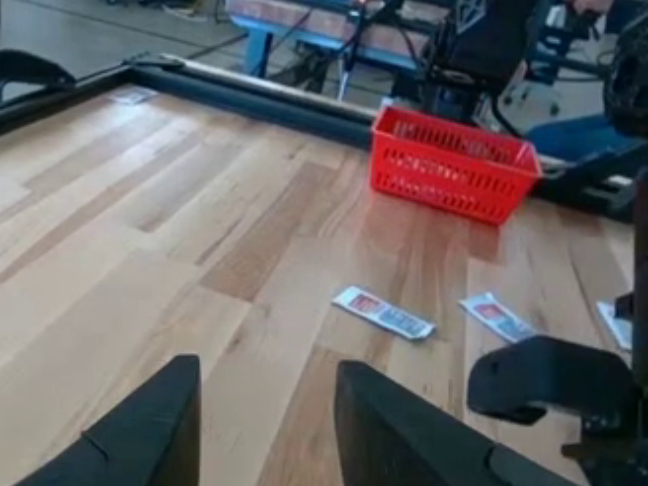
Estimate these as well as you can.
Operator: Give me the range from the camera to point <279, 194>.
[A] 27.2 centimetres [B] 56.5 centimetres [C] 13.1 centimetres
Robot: [B]
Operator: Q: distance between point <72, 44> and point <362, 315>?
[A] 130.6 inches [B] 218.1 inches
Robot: [A]
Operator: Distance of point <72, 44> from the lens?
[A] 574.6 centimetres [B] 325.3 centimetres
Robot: [B]
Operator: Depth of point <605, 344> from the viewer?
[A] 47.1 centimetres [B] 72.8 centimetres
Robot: [A]
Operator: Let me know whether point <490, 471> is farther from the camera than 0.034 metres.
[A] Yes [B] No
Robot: [A]
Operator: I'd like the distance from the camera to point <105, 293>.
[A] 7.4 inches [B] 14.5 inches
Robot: [B]
